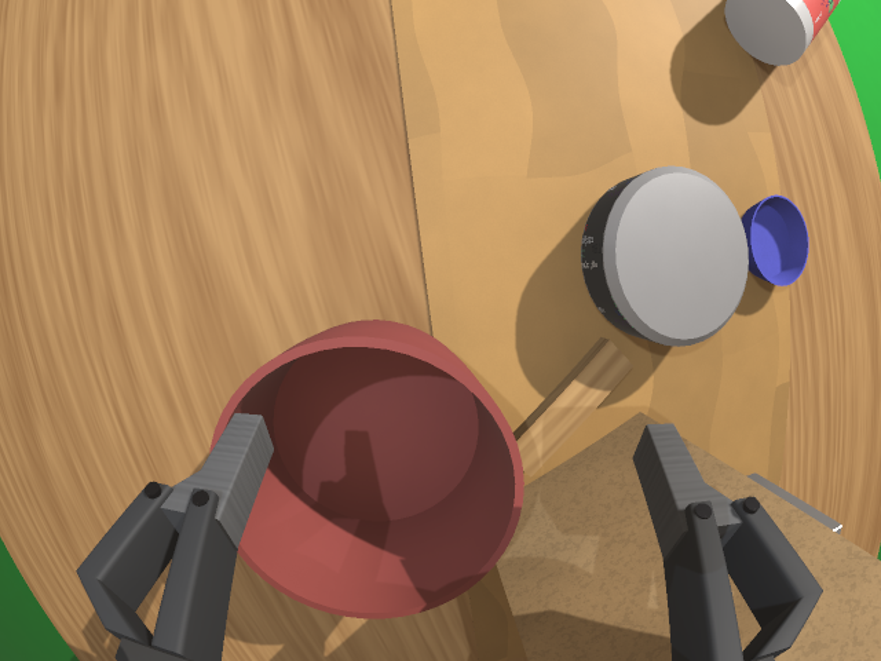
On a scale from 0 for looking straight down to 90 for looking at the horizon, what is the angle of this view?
8°.

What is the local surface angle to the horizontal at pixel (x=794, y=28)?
89°.

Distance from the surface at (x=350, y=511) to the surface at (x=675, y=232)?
20.8 centimetres.

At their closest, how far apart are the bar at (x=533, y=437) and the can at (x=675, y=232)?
0.8 centimetres.

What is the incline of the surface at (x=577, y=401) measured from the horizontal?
0°.

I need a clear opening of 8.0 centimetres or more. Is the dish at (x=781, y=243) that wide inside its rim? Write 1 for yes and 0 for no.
0

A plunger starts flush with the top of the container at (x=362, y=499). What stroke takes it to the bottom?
7.1 centimetres.

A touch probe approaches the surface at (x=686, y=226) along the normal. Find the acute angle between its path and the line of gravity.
0°.

